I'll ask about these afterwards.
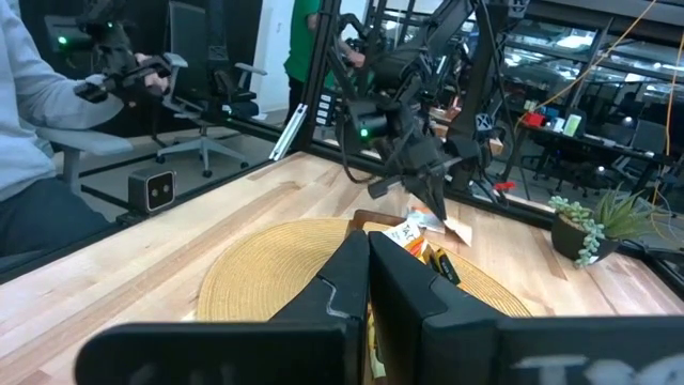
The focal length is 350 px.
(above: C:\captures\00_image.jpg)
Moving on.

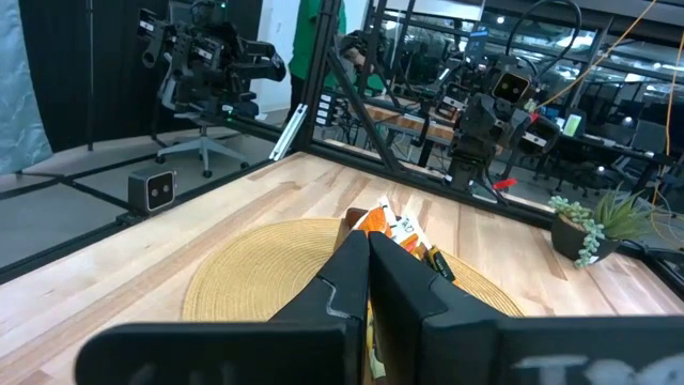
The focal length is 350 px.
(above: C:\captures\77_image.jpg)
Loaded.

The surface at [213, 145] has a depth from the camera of 119.9 inches.
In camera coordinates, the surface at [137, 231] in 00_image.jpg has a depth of 15.5 inches.
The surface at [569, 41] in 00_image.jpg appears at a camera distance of 149.9 inches.
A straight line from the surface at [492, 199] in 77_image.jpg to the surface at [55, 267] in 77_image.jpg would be 29.3 inches long.
